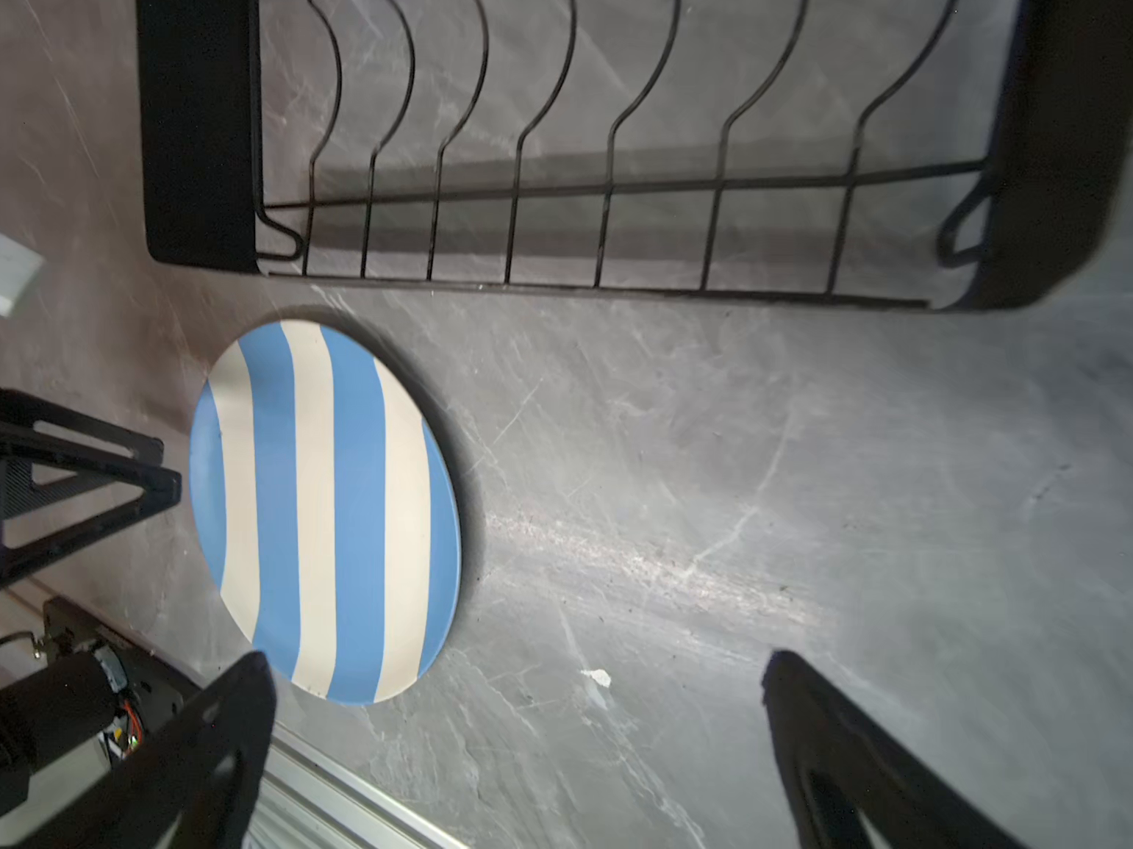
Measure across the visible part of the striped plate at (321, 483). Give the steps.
Physical span: about 20.9 cm
Edge pixels: (252, 330), (397, 692)
Span in the image = sqrt((397 - 252)^2 + (692 - 330)^2) = 390 px
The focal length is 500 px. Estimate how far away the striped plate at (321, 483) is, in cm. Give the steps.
Distance from the camera = focal length * physical span / span in the image = 500 * 20.9 / 390 = 26.8 cm
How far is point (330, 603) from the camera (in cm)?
29.4
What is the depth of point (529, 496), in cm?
22.9
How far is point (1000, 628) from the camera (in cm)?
16.1
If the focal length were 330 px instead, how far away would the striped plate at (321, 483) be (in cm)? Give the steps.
Distance from the camera = focal length * physical span / span in the image = 330 * 20.9 / 390 = 17.7 cm
